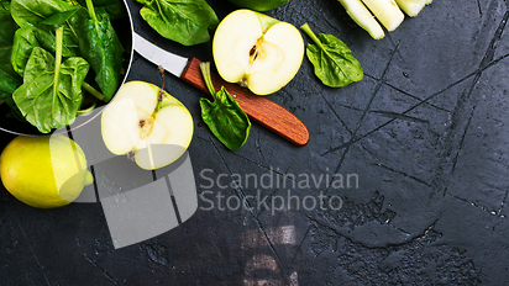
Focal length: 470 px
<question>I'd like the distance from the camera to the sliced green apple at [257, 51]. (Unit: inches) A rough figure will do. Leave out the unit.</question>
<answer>16</answer>
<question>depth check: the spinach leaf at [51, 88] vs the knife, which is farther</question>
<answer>knife</answer>
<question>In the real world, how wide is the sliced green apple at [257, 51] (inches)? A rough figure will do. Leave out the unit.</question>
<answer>3</answer>
